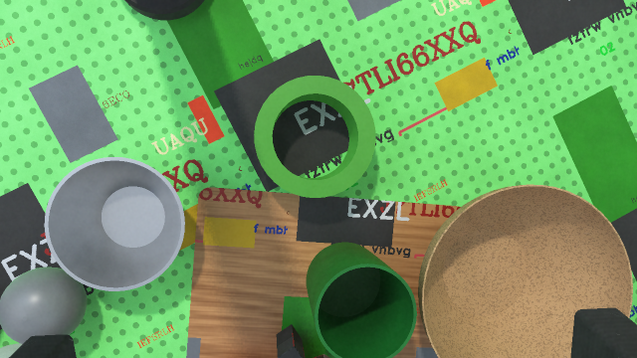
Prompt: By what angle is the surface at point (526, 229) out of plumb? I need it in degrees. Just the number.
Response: 44

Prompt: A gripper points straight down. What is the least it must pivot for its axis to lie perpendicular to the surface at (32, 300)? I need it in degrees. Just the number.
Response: 25

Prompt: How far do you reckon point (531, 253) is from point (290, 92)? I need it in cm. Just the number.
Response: 29.3

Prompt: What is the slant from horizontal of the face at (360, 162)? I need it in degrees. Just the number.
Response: 0

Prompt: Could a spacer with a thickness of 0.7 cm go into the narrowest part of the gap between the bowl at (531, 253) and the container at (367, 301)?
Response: yes

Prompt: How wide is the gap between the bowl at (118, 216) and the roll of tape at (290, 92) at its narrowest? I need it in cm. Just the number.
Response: 7.4

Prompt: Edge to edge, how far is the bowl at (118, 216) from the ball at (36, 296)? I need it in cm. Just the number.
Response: 1.4

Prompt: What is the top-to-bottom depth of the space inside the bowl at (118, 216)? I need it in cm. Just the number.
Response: 5.2

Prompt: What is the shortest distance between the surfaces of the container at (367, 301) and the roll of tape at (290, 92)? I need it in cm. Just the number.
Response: 5.1

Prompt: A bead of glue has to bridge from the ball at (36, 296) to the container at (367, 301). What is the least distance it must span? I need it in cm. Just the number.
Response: 19.6

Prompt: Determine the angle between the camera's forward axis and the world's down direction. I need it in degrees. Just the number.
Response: 6

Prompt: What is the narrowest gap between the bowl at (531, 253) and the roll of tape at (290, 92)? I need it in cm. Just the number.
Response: 8.1

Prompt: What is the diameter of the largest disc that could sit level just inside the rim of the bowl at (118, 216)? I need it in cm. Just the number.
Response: 10.7

